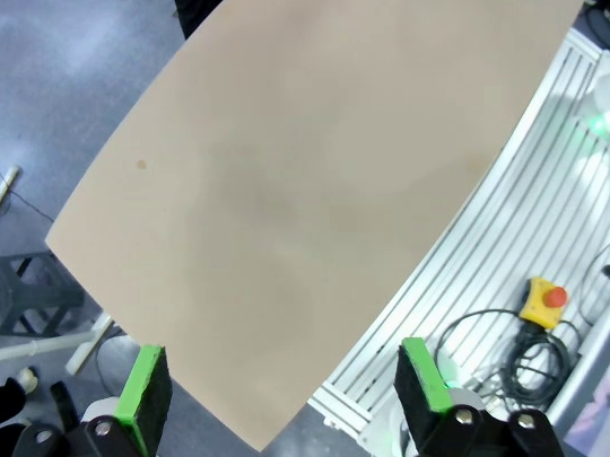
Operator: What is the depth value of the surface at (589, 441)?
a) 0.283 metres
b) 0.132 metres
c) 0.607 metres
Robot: c
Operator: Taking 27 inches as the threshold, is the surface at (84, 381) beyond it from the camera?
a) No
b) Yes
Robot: b
